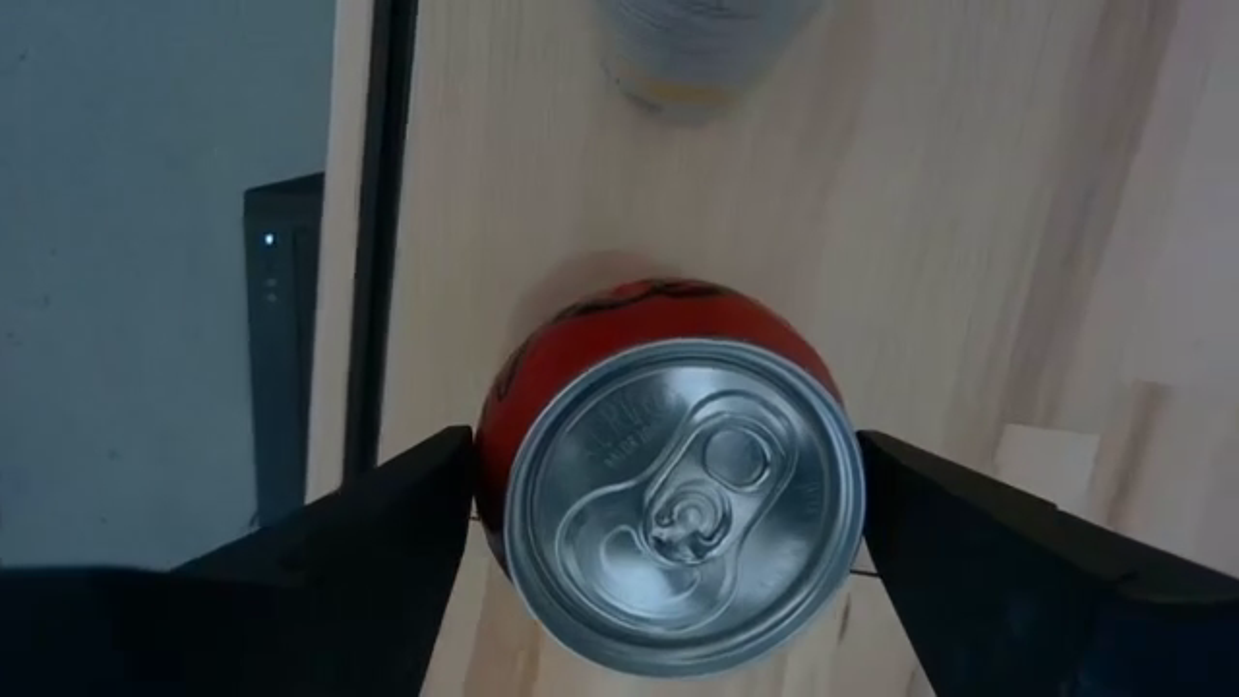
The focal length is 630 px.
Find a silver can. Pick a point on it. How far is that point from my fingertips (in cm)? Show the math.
Where the fingertips would meet: pixel (681, 464), depth ≈ 11.0 cm
Silver can: pixel (686, 512), depth ≈ 9.5 cm
Forward = object depth - fingertip depth = 9.5 - 11.0 = -1.5 cm
Right of the fingertips ≈ -0.1 cm
Down from the fingertips ≈ 0.5 cm
Straight-line distance = √(forward² + right² + down²) = √((-1.5)² + (-0.1)² + 0.5²) = 1.6 cm
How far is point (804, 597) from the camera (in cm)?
9.8
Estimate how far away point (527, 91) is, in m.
0.191
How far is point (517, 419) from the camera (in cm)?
9.5
